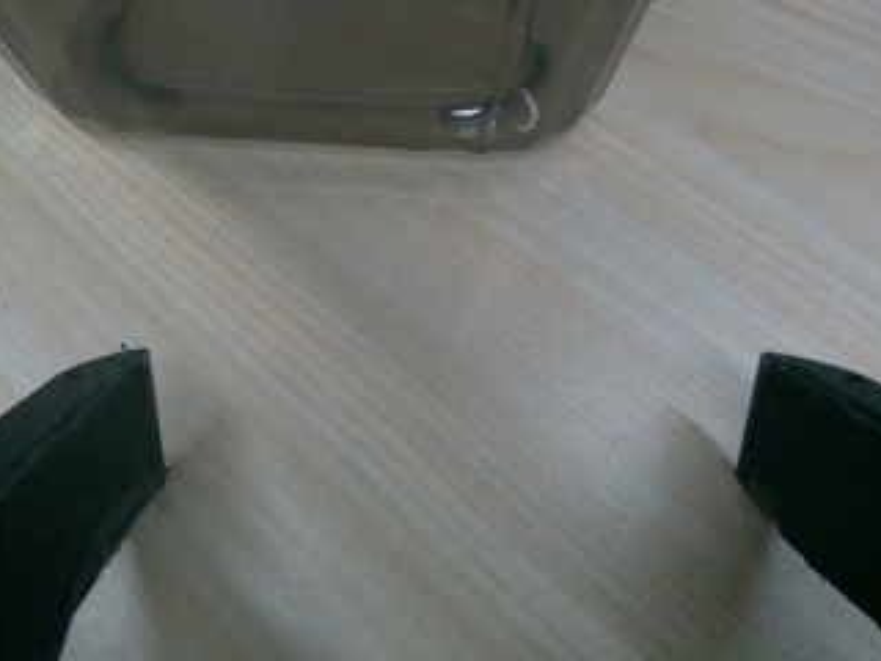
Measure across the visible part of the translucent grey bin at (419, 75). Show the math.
Physical span ≈ 13.6 cm
Edge pixels: (26, 75), (609, 75)
Span in pixels = 609 - 26 = 583 px
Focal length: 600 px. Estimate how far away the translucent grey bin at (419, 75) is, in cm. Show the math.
Depth = focal length * physical span / span in pixels = 600 * 13.6 / 583 = 14.0 cm
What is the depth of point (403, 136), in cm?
13.0
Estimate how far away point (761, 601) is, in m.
0.089
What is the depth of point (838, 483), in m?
0.069
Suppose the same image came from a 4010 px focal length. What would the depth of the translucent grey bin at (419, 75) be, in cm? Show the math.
Depth = focal length * physical span / span in pixels = 4010 * 13.6 / 583 = 93.5 cm
